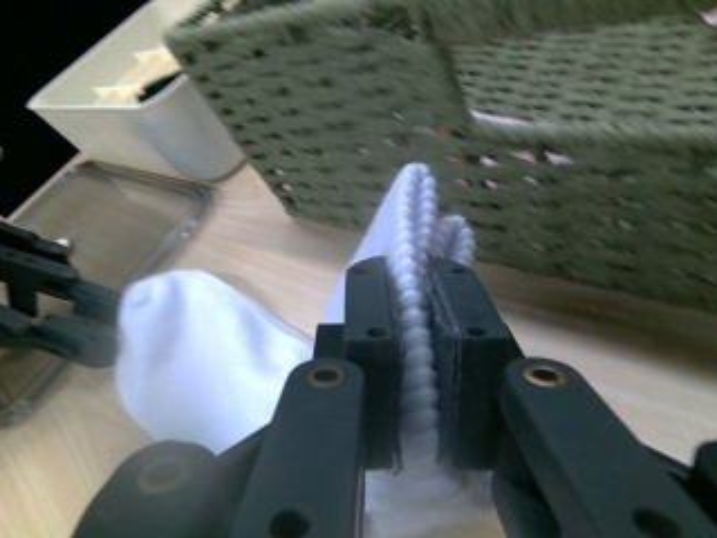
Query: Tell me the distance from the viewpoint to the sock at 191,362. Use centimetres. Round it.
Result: Approximately 23 cm.
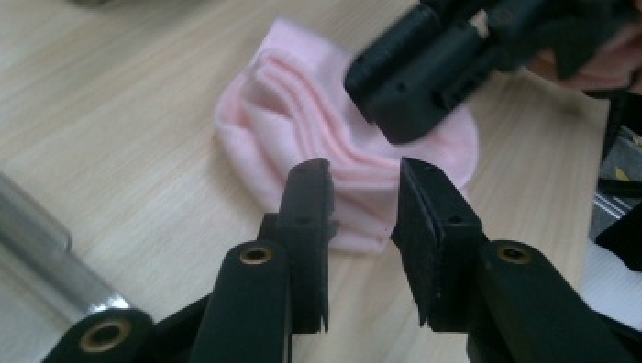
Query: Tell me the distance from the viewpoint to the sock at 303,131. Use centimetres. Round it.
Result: Approximately 12 cm.
